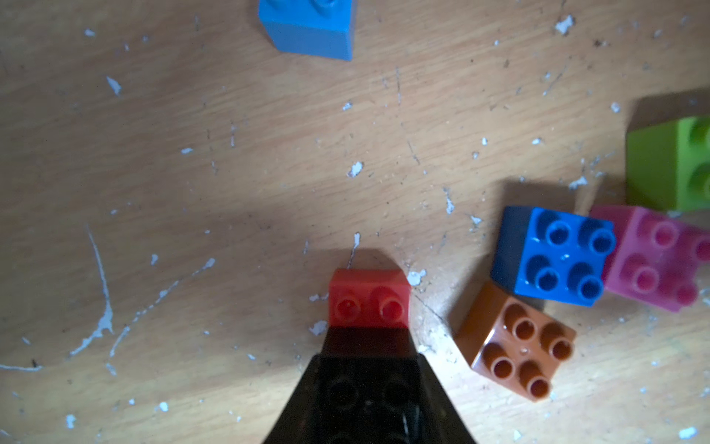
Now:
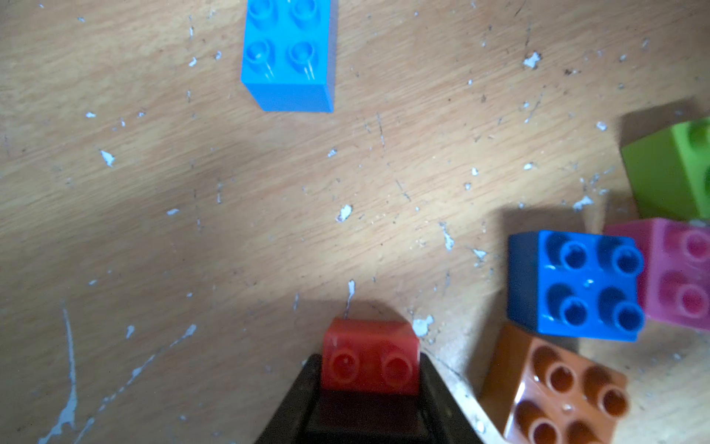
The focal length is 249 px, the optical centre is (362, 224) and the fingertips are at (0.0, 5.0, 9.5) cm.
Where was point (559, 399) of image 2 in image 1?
[519, 344]
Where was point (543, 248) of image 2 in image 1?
[533, 224]
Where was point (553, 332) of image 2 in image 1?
[526, 293]
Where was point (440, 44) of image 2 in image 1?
out of view
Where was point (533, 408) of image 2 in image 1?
[498, 349]
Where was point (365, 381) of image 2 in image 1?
[365, 320]
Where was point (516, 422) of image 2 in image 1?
[482, 358]
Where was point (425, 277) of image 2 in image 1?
[424, 236]
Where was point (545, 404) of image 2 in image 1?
[508, 347]
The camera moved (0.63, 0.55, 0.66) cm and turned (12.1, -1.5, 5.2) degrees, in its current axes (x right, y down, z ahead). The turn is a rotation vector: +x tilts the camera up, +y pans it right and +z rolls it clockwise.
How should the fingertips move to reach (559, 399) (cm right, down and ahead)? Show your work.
Match in image 1: (519, 344)
Lens distortion: small
With the camera's turn undone = (519, 344) rotated by (-12.1, 1.5, -5.2) degrees = (565, 402)
Parallax in x = 565 − 559 = 6 px, too small to triangulate
Depth ≈ 7.8 cm
Right of the camera ≈ 6.1 cm
Down from the camera ≈ 5.1 cm
From the fingertips = (right, down, depth) − fingertips = (6.1, 5.1, 7.8) − (0.0, 5.0, 9.5) = (6.1, 0.1, -1.7) cm
Between the fingers? no
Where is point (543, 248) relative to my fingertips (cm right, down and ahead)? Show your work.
Match in image 1: (533, 224)
Lens distortion: small, but non-square pixels can throw off triangulation
Depth ≈ 8.2 cm
Right of the camera = (x − centre x) × depth / focal length = (543 − 362) × 8.2 / 249 = 6.0 cm
Down from the camera = (y − centre y) × depth / focal length = (248 − 224) × 8.2 / 249 = 0.8 cm
From the fingertips = (right, down, depth) − fingertips = (6.0, 0.8, 8.2) − (0.0, 5.0, 9.5) = (6.0, -4.2, -1.3) cm
Between the fingers? no
